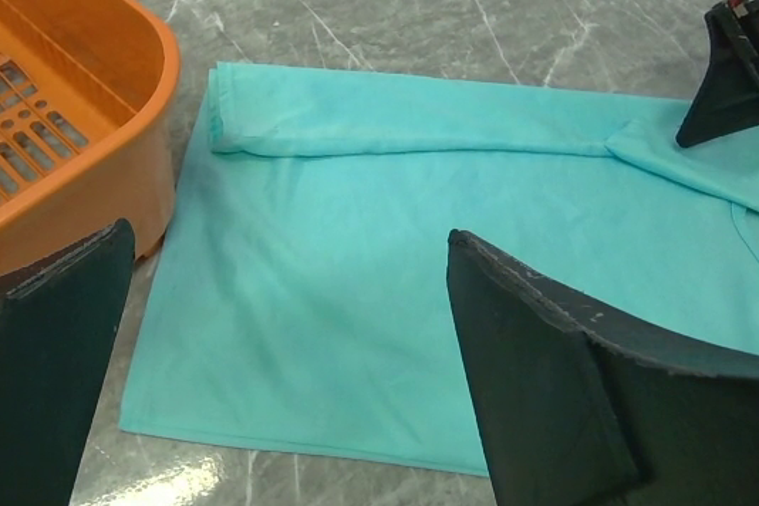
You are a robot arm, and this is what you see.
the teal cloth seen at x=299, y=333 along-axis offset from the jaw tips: 8.5cm
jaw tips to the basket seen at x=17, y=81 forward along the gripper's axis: 29.3cm
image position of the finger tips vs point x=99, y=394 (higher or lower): higher
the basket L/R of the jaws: left
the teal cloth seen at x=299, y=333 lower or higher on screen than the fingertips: lower
